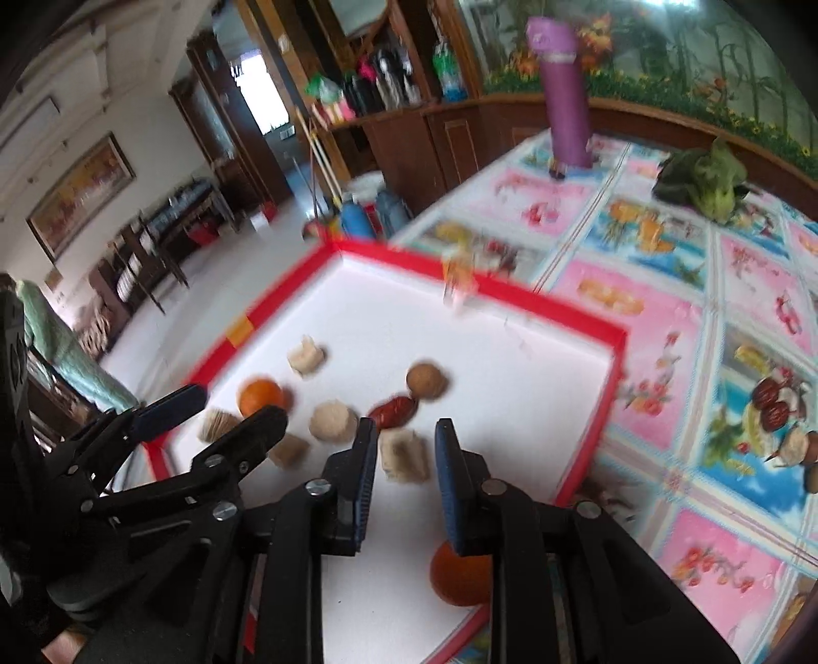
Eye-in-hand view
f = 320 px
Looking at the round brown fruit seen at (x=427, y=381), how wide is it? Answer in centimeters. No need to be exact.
2 centimeters.
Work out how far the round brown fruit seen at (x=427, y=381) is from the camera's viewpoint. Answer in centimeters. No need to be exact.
17 centimeters.
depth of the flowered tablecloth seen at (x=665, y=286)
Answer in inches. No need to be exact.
7 inches.
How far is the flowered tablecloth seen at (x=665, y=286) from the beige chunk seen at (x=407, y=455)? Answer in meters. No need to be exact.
0.23 meters.
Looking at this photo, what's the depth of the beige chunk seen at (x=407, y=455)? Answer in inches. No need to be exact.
6 inches.
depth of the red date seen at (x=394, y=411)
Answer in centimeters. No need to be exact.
17 centimeters.
